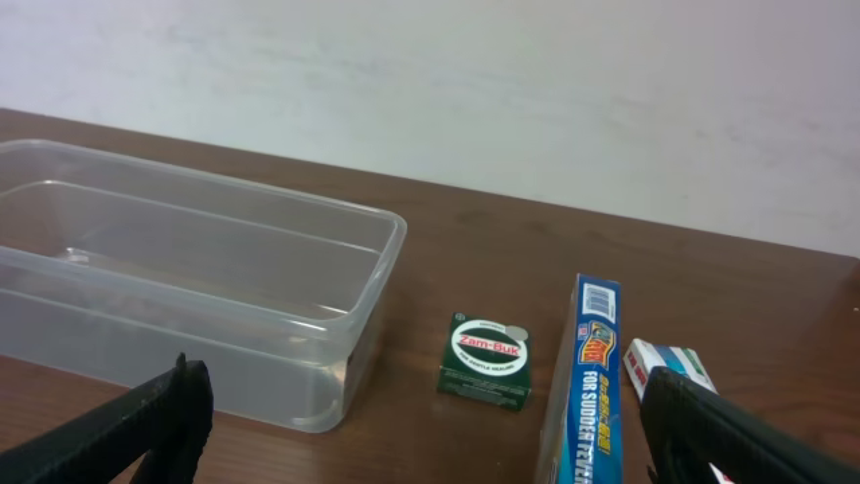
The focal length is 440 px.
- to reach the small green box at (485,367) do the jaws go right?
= yep
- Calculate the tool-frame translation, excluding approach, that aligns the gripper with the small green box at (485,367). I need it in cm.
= 4.0 to the right, then 13.3 down
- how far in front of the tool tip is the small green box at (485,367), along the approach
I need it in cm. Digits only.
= 16.4
